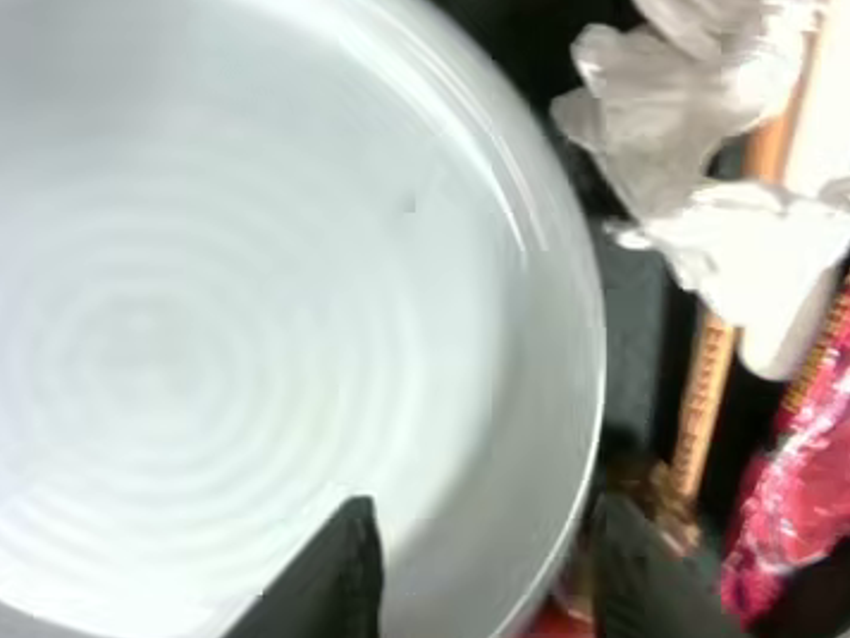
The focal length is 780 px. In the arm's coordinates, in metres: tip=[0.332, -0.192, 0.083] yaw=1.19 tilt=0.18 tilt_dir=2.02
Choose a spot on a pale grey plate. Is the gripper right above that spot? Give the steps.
Pale grey plate: at (134, 309)
Where the gripper would land: (448, 311)
Gap right in the image: about -0.064 m
Gap up in the image: about 0.003 m
Image right, in the arm's axes = (cos(yaw), sin(yaw)) = (cos(1.19), sin(1.19)) = (0.372, 0.928)
Image up, in the arm's axes = (-sin(yaw), cos(yaw)) = (-0.928, 0.372)
Move = gap right * image right + gap up * image up = -0.064 * (0.372, 0.928) + 0.003 * (-0.928, 0.372) = (-0.027, -0.058) m
Target = tip + move = (0.332, -0.192) + (-0.027, -0.058) = (0.305, -0.250) m
Distance to move = sqrt((-0.027)^2 + (-0.058)^2) = 0.064 m
Lined up (within 0.02 m)? 0.064 >= 0.02, so no
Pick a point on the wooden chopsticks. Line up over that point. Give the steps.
Wooden chopsticks: at (695, 405)
Where the gripper would land: (448, 311)
Gap right in the image: about 0.062 m
Gap up in the image: about -0.031 m
Image right, in the arm's axes = (cos(yaw), sin(yaw)) = (cos(1.19), sin(1.19)) = (0.372, 0.928)
Image up, in the arm's axes = (-sin(yaw), cos(yaw)) = (-0.928, 0.372)
Move = gap right * image right + gap up * image up = 0.062 * (0.372, 0.928) + (-0.031) * (-0.928, 0.372) = (0.052, 0.046) m
Target = tip + move = (0.332, -0.192) + (0.052, 0.046) = (0.384, -0.146) m
Distance to move = sqrt(0.052^2 + 0.046^2) = 0.069 m
Lined up before the move (within 0.02 m)? 0.069 >= 0.02, so no
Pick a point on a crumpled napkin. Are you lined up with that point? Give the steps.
Crumpled napkin: at (695, 58)
Where the gripper would land: (448, 311)
Gap right in the image: about 0.048 m
Gap up in the image: about 0.053 m
Image right, in the arm's axes = (cos(yaw), sin(yaw)) = (cos(1.19), sin(1.19)) = (0.372, 0.928)
Image up, in the arm's axes = (-sin(yaw), cos(yaw)) = (-0.928, 0.372)
Move = gap right * image right + gap up * image up = 0.048 * (0.372, 0.928) + 0.053 * (-0.928, 0.372) = (-0.031, 0.064) m
Target = tip + move = (0.332, -0.192) + (-0.031, 0.064) = (0.301, -0.128) m
Distance to move = sqrt((-0.031)^2 + 0.064^2) = 0.071 m
Lined up (within 0.02 m)? 0.071 >= 0.02, so no
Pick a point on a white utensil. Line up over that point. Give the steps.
White utensil: at (841, 46)
Where the gripper would land: (448, 311)
Gap right in the image: about 0.080 m
Gap up in the image: about 0.055 m
Image right, in the arm's axes = (cos(yaw), sin(yaw)) = (cos(1.19), sin(1.19)) = (0.372, 0.928)
Image up, in the arm's axes = (-sin(yaw), cos(yaw)) = (-0.928, 0.372)
Move = gap right * image right + gap up * image up = 0.080 * (0.372, 0.928) + 0.055 * (-0.928, 0.372) = (-0.021, 0.095) m
Target = tip + move = (0.332, -0.192) + (-0.021, 0.095) = (0.311, -0.097) m
Distance to move = sqrt((-0.021)^2 + 0.095^2) = 0.097 m
Lined up before the move (within 0.02 m)? 0.097 >= 0.02, so no
